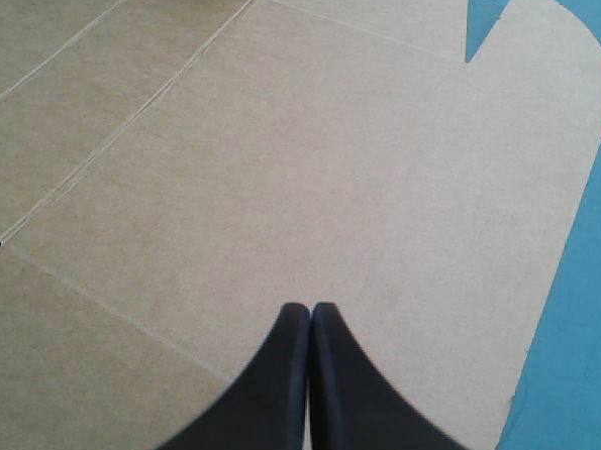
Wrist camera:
Between pixel (x=109, y=359) and the flat lid panel at pixel (x=315, y=160), the one that lies farther from the camera is the flat lid panel at pixel (x=315, y=160).
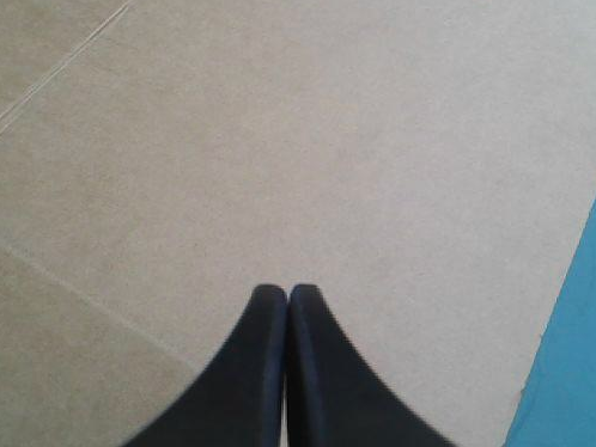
Between pixel (x=518, y=343) and the lid at pixel (x=317, y=116), the one that lies farther from the camera is the lid at pixel (x=317, y=116).
